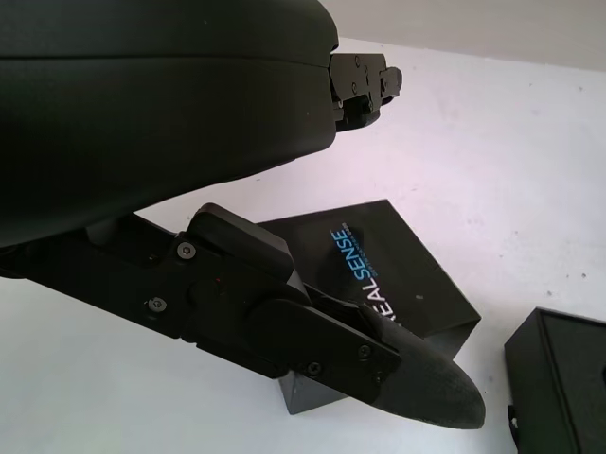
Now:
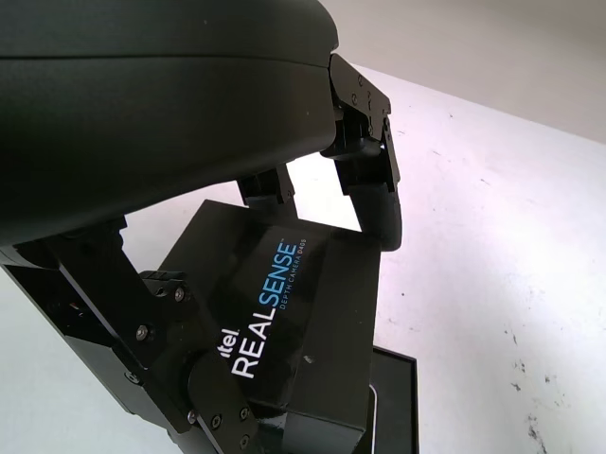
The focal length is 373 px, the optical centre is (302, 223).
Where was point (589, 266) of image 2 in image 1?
out of view
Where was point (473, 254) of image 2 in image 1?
out of view
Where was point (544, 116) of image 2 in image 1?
out of view
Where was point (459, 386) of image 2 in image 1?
out of view
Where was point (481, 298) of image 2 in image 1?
out of view
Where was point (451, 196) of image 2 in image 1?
out of view
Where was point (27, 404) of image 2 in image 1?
[299, 424]
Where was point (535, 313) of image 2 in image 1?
out of view
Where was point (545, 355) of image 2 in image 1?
out of view
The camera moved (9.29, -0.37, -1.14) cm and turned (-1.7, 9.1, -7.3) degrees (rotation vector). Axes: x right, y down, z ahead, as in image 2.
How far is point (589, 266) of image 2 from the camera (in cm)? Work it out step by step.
Same point in image 1: out of view, so can't triangulate
Depth: about 32.6 cm
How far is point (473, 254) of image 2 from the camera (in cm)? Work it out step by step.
Same point in image 1: out of view, so can't triangulate
Depth: about 30.8 cm
